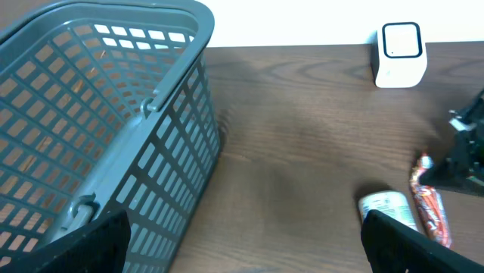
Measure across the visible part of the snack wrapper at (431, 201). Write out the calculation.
Real size ≈ 3.9 cm
Edge pixels: (416, 205), (441, 199)
Apparent size = sqrt((441 - 416)^2 + (205 - 199)^2) = 26 px
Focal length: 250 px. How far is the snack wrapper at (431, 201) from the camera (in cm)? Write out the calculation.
Depth = focal length * real size / apparent size = 250 * 3.9 / 26 = 37.5 cm
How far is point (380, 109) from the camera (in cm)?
50.8
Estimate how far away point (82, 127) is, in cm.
45.3
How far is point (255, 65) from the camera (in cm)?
63.2
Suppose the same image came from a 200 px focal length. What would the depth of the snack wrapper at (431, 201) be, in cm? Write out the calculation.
Depth = focal length * real size / apparent size = 200 * 3.9 / 26 = 30.0 cm
